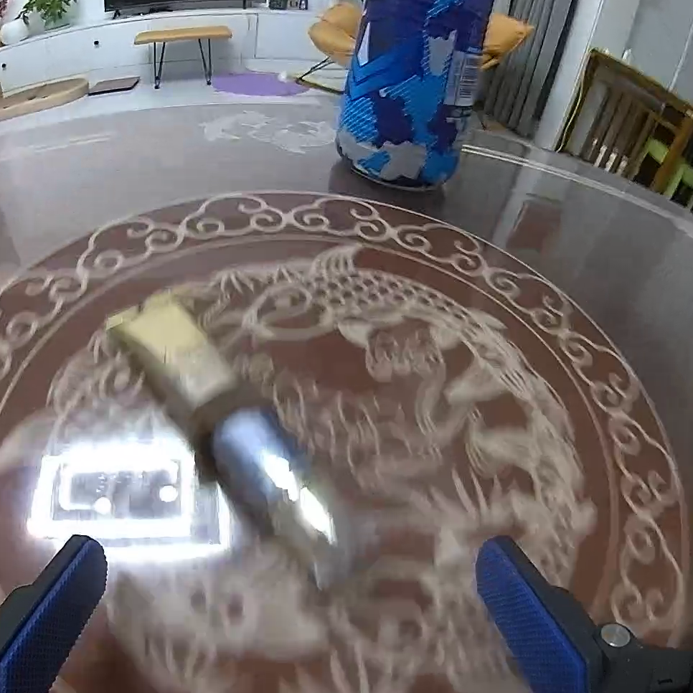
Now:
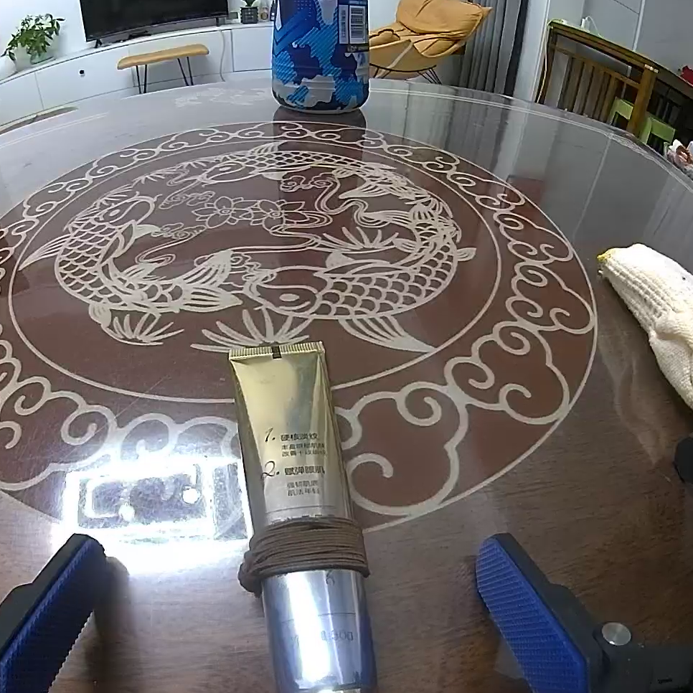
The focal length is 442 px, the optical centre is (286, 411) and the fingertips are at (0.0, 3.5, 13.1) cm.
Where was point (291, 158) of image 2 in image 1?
[374, 289]
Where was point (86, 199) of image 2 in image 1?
[78, 326]
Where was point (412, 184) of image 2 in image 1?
[527, 363]
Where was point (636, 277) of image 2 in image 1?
out of view
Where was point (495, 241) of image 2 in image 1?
[610, 480]
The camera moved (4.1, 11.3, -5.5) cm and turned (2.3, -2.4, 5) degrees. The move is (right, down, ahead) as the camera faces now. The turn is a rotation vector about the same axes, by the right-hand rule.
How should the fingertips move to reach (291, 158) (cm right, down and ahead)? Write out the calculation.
In image 1: (374, 289)
Lens distortion: too large to triangulate
Depth by eye ≈ 25.7 cm
Right of the camera ≈ 0.4 cm
Down from the camera ≈ -16.7 cm
Offset = (right, down, depth) - fingertips = (0.4, -16.7, 25.7) - (0.0, 3.5, 13.1) = (0.4, -20.2, 12.6) cm
Between the fingers? no
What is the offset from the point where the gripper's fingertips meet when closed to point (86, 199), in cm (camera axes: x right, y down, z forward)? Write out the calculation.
In image 1: (78, 326)
Lens distortion: too large to triangulate
Depth by eye ≈ 24.1 cm
Right of the camera ≈ -12.9 cm
Down from the camera ≈ -13.8 cm
Offset = (right, down, depth) - fingertips = (-12.9, -13.8, 24.1) - (0.0, 3.5, 13.1) = (-12.9, -17.3, 11.0) cm
Between the fingers? no
